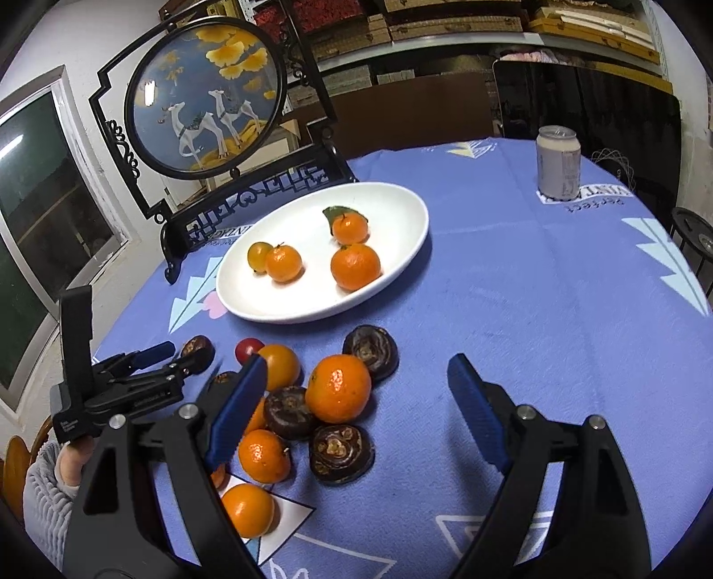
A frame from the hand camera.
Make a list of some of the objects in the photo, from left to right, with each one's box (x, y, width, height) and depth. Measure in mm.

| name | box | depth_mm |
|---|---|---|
| white oval plate | [216, 182, 213, 142] | 319 |
| red cherry tomato | [235, 338, 30, 27] | 215 |
| orange tangerine | [238, 429, 53, 55] | 134 |
| orange tangerine | [265, 245, 38, 38] | 279 |
| orange tangerine | [305, 354, 67, 70] | 147 |
| orange tangerine | [331, 244, 50, 47] | 233 |
| orange tangerine | [332, 212, 37, 33] | 295 |
| silver can | [537, 126, 44, 75] | 233 |

